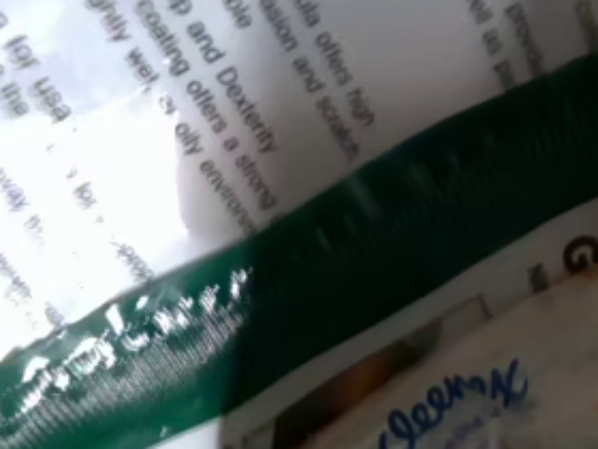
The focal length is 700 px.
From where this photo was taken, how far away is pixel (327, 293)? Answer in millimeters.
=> about 93 millimeters
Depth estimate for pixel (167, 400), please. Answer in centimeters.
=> about 9.7 centimeters
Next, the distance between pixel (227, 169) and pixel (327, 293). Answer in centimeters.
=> about 2.1 centimeters
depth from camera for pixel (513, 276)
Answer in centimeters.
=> about 9.0 centimeters
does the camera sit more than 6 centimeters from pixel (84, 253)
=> yes
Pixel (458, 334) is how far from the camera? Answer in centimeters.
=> about 9.3 centimeters
